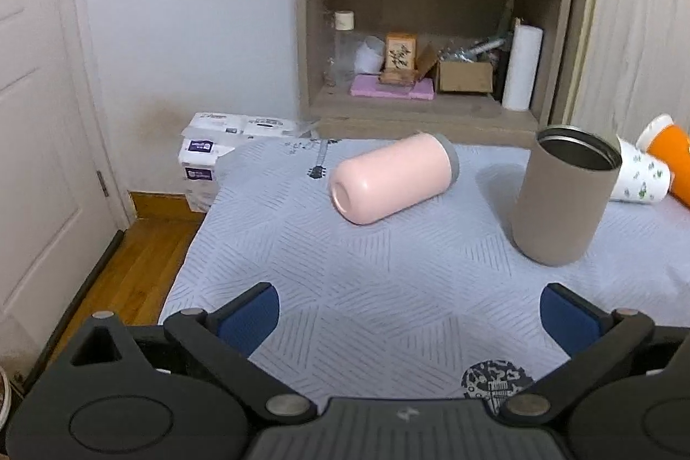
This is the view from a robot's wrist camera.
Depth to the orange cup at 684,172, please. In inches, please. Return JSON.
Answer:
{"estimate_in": 16.2}
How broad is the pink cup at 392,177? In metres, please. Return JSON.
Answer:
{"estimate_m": 0.059}
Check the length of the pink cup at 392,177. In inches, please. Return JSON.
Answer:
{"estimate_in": 4.8}
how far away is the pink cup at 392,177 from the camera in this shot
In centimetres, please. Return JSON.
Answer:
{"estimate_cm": 35.3}
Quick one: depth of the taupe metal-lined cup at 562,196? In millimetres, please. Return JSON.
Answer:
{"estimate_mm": 295}
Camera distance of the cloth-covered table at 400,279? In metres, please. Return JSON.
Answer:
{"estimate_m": 0.313}
